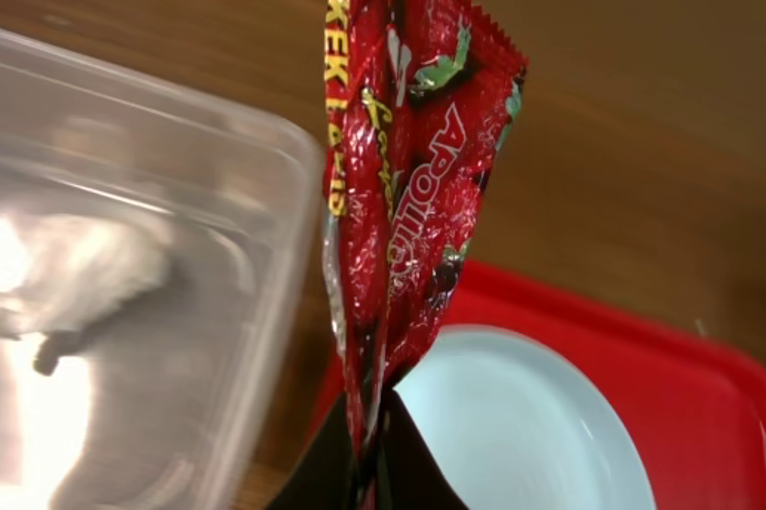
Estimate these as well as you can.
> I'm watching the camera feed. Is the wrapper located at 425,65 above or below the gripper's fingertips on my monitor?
Above
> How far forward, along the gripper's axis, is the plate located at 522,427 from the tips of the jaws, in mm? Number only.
121
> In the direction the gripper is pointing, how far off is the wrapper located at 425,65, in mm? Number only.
22
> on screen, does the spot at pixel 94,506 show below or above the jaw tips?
Below
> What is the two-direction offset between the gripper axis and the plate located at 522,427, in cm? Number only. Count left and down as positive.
(-8.3, 13.4)
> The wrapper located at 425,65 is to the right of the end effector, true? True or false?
True
